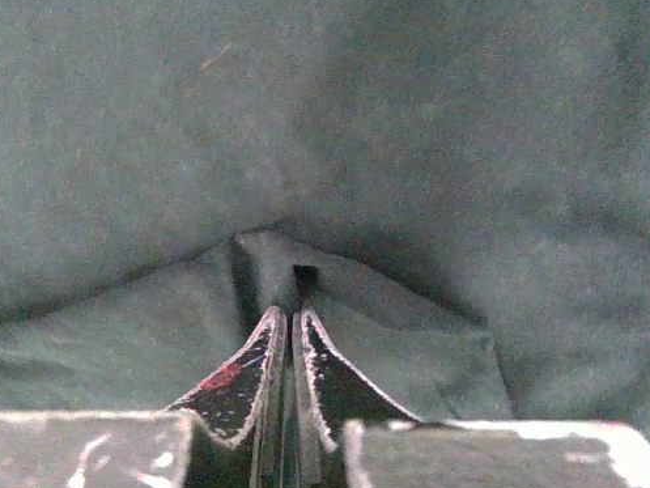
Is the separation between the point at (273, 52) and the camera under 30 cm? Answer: yes
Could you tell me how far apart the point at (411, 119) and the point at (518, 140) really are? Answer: ~2.6 cm
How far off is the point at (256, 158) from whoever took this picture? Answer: I'd estimate 14.4 cm.
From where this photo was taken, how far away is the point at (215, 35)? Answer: Looks like 13.1 cm.
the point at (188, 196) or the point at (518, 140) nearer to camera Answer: The nearer one is the point at (518, 140).
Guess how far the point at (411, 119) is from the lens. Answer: Roughly 12.9 cm from the viewpoint.
